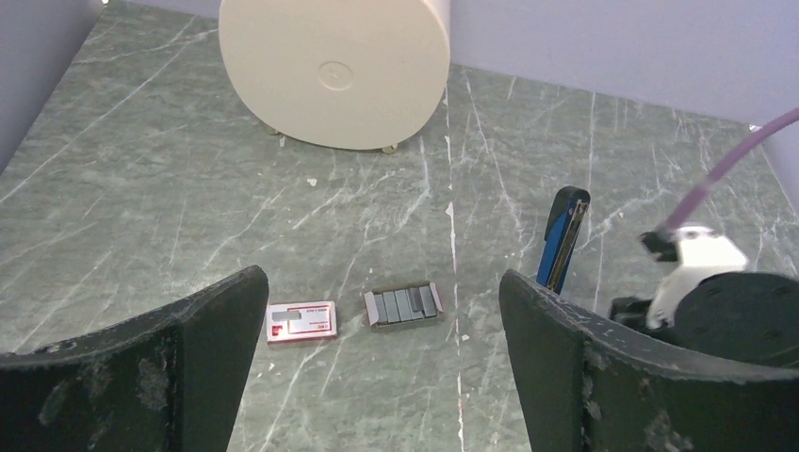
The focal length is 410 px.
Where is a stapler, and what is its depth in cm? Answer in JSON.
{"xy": [563, 237], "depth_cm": 41.6}
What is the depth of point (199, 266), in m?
0.43
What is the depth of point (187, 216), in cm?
45.1
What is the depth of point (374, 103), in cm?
44.8
